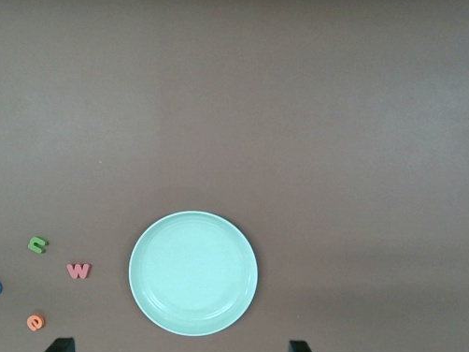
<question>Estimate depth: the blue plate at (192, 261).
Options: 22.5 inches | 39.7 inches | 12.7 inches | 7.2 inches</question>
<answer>22.5 inches</answer>
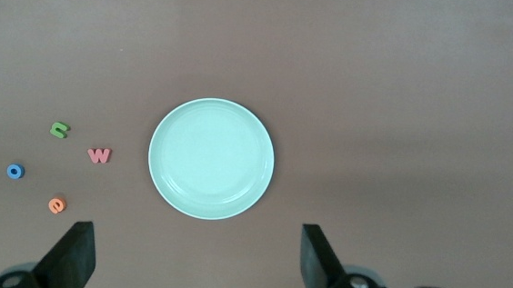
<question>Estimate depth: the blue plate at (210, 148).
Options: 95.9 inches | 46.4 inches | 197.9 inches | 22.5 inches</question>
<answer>22.5 inches</answer>
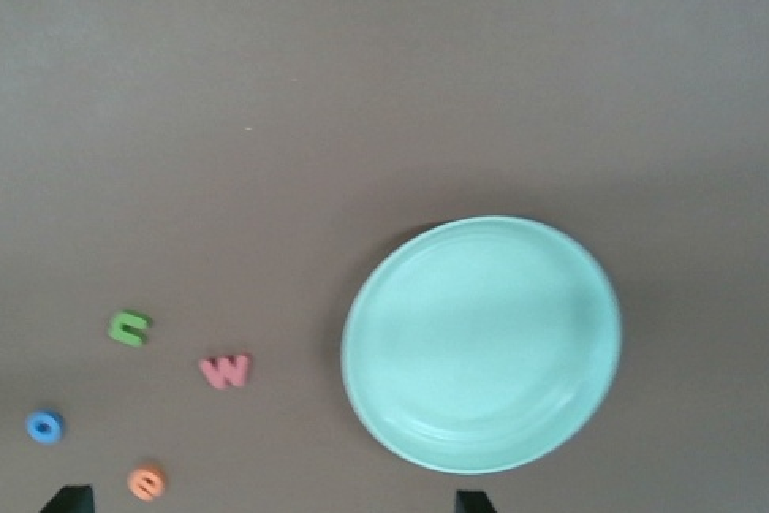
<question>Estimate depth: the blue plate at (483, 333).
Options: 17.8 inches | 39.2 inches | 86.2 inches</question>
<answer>17.8 inches</answer>
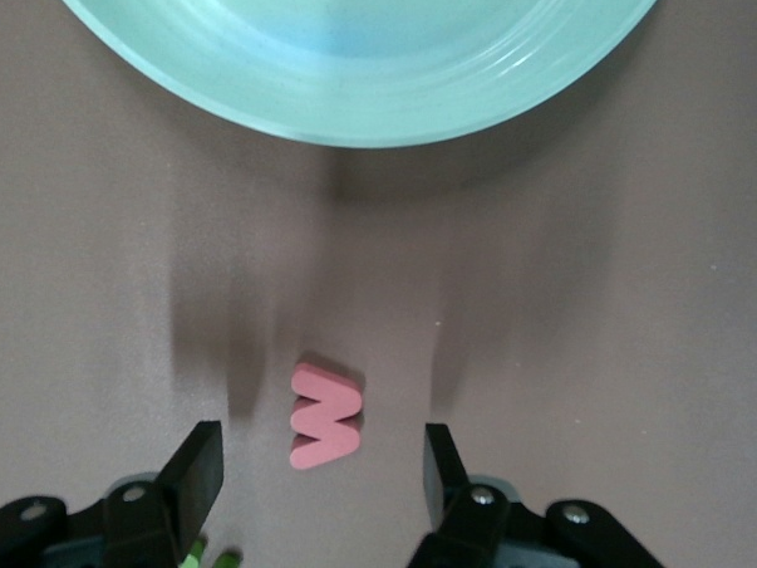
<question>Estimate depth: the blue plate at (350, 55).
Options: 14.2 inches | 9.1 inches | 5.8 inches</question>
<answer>5.8 inches</answer>
